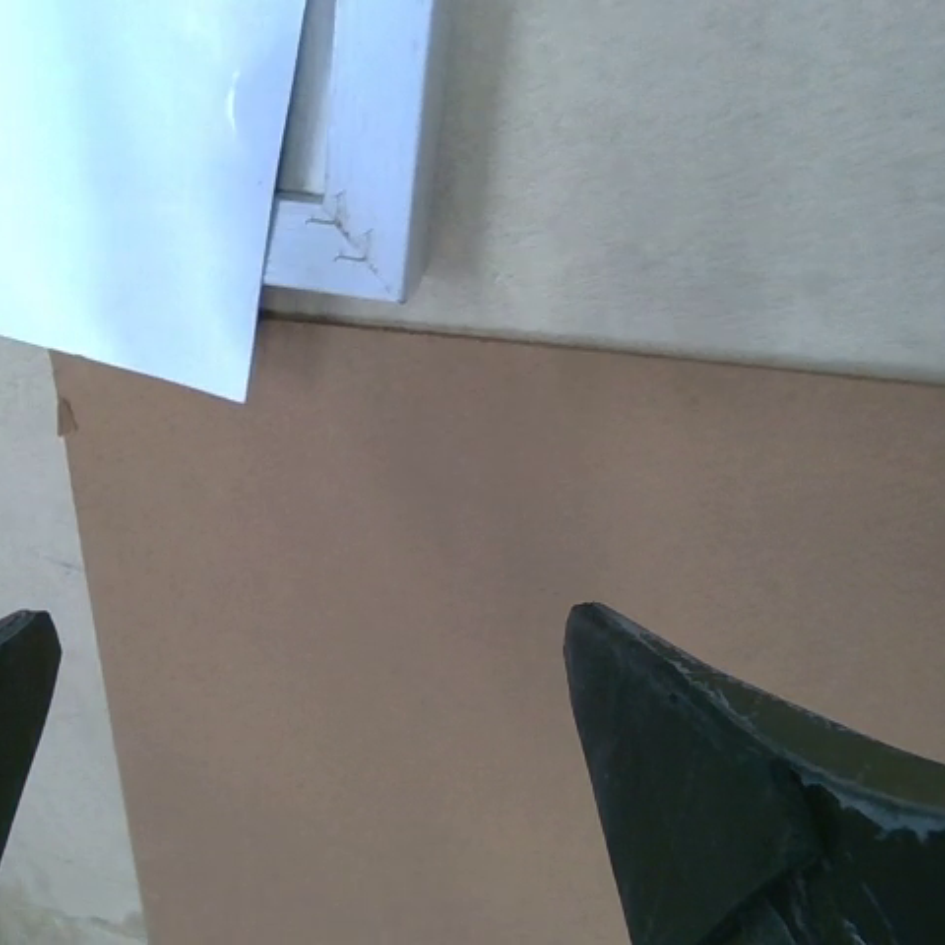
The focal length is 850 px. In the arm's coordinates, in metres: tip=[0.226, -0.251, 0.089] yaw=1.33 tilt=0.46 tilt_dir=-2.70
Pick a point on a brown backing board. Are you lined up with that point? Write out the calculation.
Brown backing board: at (896, 542)
Where the gripper would land: (412, 449)
Error right in the image ≈ 0.113 m
Error up in the image ≈ -0.009 m
Image right, in the arm's axes = (cos(yaw), sin(yaw)) = (cos(1.33), sin(1.33)) = (0.238, 0.971)
Image up, in the arm's axes = (-sin(yaw), cos(yaw)) = (-0.971, 0.238)
Move = error right × image right + error up × image up = 0.113 × (0.238, 0.971) + (-0.009) × (-0.971, 0.238) = (0.036, 0.108) m
Goal = tip + move = (0.226, -0.251) + (0.036, 0.108) = (0.262, -0.143) m
Length of the move = √(0.036² + 0.108²) = 0.114 m
Lined up (within 0.02 m)? 0.114 ≥ 0.02, so no
